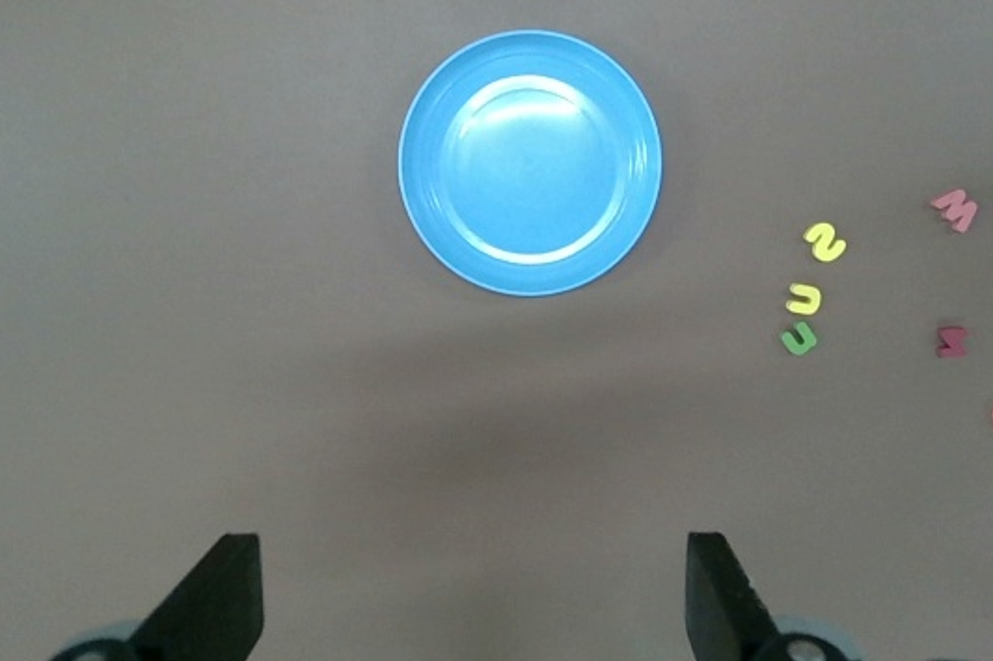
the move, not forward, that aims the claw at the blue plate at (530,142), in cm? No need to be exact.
2 centimetres to the right and 13 centimetres up.
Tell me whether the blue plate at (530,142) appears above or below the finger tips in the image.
Above.
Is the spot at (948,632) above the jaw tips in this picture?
No.
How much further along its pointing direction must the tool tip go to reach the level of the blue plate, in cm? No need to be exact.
40 centimetres forward.
